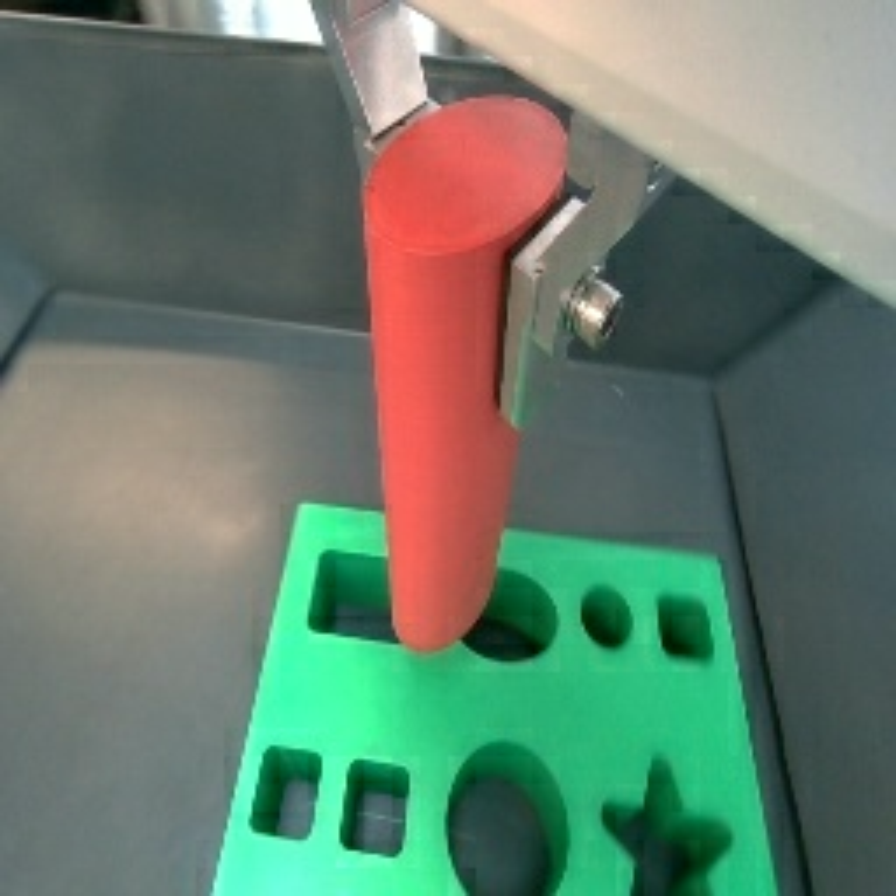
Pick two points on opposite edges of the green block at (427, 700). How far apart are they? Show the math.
Physical span ≈ 22.8 cm
Opposite edges: (257, 700), (740, 700)
Span in the image = 740 - 257 = 483 px
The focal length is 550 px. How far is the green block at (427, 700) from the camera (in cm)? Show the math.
Distance = focal length × physical span / span in the image = 550 × 22.8 / 483 = 26.0 cm
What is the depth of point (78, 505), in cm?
35.3
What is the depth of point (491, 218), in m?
0.112
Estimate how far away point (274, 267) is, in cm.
41.0
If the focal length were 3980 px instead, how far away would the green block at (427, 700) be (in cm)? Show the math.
Distance = focal length × physical span / span in the image = 3980 × 22.8 / 483 = 187.9 cm
